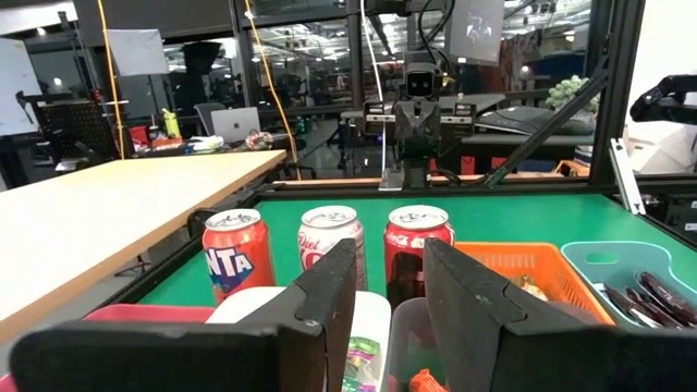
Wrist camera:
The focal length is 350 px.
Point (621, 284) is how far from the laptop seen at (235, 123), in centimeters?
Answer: 235.6 cm.
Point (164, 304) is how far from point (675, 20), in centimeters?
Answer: 98.2 cm.
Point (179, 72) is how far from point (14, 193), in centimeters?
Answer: 293.3 cm.
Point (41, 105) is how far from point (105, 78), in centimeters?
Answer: 121.9 cm.
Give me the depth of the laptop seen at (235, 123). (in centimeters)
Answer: 238.3 cm.
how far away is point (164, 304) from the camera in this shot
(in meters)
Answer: 0.440 m.
